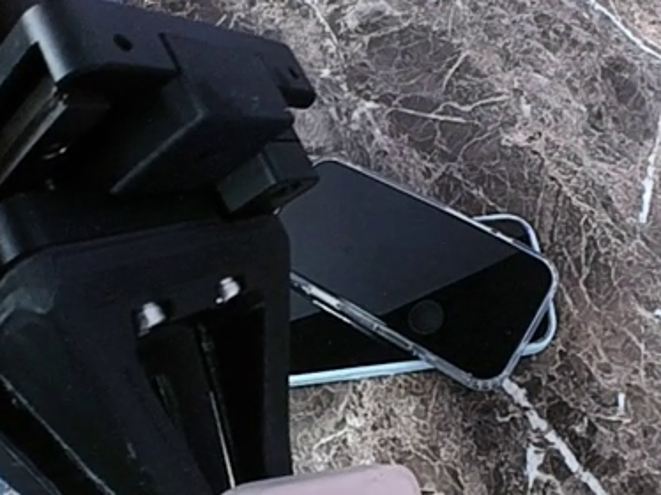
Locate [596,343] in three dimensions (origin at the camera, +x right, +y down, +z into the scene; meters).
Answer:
(0.138, 0.047, 0.291)

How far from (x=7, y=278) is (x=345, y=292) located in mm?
233

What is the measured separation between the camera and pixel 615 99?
35.5cm

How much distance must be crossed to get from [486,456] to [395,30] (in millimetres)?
284

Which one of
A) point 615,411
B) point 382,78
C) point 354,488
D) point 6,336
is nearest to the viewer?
point 6,336

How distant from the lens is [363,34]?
0.409 meters

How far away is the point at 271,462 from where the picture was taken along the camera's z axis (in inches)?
4.48

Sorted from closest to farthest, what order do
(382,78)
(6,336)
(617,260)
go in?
1. (6,336)
2. (617,260)
3. (382,78)

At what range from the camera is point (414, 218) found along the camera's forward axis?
1.025 feet

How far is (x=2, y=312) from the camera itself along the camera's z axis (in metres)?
0.076

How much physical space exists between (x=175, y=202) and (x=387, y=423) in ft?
0.712

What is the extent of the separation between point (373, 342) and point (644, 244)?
0.535 feet

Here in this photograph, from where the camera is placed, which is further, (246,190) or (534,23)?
(534,23)

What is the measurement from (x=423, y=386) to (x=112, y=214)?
0.768 feet

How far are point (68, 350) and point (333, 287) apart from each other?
0.754 ft

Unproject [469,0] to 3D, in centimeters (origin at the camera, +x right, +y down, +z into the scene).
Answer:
(10.3, -17.8, 40.9)

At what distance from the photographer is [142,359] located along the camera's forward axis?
0.312ft

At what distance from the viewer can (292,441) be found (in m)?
0.293

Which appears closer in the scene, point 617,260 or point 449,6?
point 617,260

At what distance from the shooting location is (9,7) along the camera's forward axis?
0.093 meters

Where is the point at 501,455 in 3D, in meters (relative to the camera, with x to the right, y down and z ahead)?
(0.085, 0.098, 0.275)

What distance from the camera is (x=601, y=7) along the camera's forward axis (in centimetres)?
39.1

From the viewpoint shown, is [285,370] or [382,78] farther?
[382,78]
